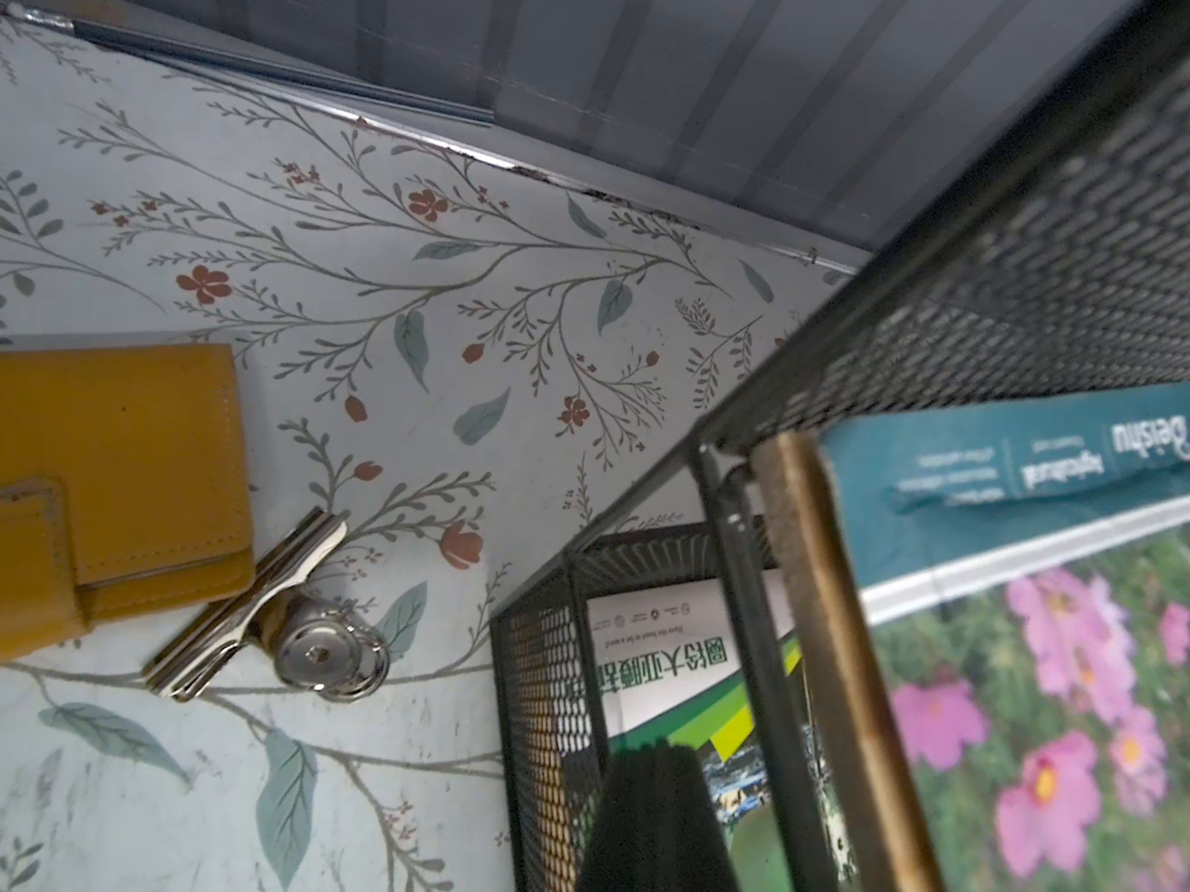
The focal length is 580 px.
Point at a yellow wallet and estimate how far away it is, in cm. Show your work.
Location: (39, 502)
Edges: (24, 352), (40, 646)
Span in the image = sqrt((40 - 24)^2 + (646 - 352)^2) = 294 px
Actual span ≈ 8.0 cm
Depth = focal length * actual span / span in the image = 580 * 8.0 / 294 = 15.8 cm
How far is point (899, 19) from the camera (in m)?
0.28
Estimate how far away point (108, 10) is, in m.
0.24
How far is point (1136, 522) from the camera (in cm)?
11.0
